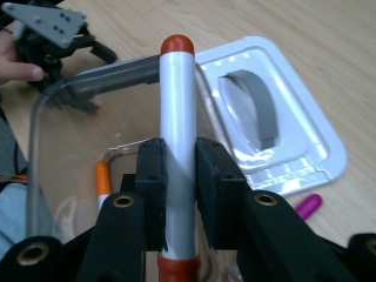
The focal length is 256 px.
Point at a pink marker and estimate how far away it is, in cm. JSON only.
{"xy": [309, 206], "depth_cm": 27.5}
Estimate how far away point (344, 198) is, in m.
0.287
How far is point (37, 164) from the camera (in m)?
0.216
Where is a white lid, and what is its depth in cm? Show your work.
Position in the image: (286, 112)
Opposite edges: (220, 46), (310, 187)
Span in the image = sqrt((310 - 220)^2 + (187 - 46)^2) = 167 px
True span ≈ 23.5 cm
Depth = focal length * true span / span in the image = 256 * 23.5 / 167 = 36.0 cm
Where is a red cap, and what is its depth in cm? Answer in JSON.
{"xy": [176, 45], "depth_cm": 10.6}
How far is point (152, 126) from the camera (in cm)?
36.3
